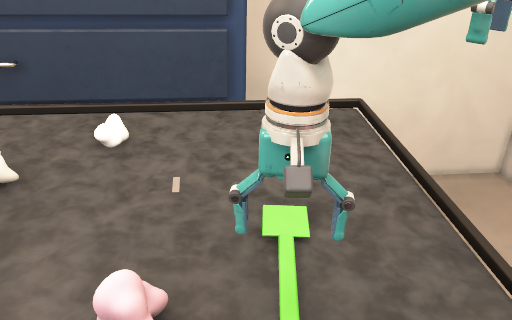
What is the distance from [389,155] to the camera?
91.8cm

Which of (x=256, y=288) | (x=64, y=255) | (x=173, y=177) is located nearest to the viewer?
(x=256, y=288)

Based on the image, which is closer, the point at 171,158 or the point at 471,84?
the point at 171,158

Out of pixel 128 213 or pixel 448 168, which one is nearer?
pixel 128 213

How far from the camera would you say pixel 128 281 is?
0.480 meters

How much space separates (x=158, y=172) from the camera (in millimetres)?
838

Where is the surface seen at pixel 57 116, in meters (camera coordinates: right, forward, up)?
(-0.441, 1.051, 0.097)

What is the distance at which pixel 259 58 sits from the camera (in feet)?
6.774

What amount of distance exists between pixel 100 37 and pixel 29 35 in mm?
206

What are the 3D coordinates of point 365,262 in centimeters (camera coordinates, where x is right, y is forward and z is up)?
(14.7, 63.5, -13.8)

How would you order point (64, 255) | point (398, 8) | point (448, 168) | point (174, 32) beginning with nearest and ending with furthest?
point (398, 8) → point (64, 255) → point (174, 32) → point (448, 168)

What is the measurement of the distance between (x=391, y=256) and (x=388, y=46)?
5.392ft

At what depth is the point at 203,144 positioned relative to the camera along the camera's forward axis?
3.091 ft

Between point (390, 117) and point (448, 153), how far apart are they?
15.69 inches

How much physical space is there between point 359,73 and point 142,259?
1.725m

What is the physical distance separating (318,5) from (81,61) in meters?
1.250

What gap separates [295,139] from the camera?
1.468ft

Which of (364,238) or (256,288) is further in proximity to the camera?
(364,238)

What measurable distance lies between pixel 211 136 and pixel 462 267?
54.0 centimetres

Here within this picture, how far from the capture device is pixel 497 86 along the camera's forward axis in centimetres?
226.2

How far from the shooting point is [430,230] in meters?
0.702

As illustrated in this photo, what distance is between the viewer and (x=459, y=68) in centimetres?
219.5

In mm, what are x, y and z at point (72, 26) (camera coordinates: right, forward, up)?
(-559, 1440, 407)
